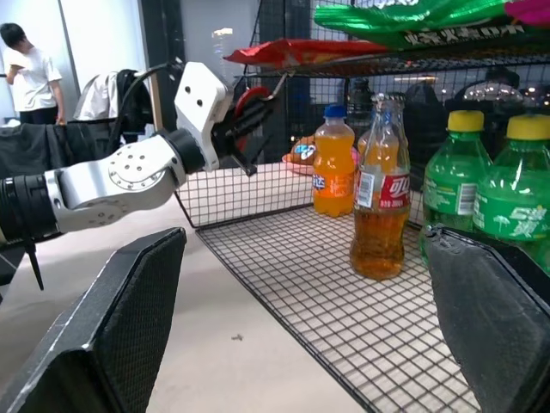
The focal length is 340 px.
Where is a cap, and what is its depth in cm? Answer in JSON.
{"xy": [462, 120], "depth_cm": 31.1}
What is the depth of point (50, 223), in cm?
29.2
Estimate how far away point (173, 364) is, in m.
0.24
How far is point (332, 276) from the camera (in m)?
0.35
